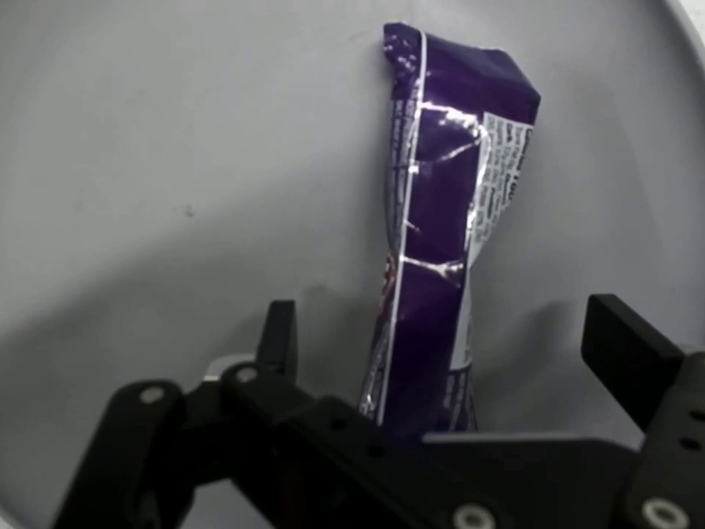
Operator: If I'm looking through this camera, how far away is the purple-wrapped bar near (x=440, y=198) in centimeters? Tell me briefly.
Robot: Estimated at 13.9 centimeters.
Operator: If I'm looking through this camera, how far away is the point at (x=214, y=127) in centimeters? Tell me briefly.
Robot: Estimated at 16.2 centimeters.
Operator: If I'm looking through this camera, how far away is the point at (x=623, y=186) in centimeters? Tell me briefly.
Robot: Estimated at 16.5 centimeters.
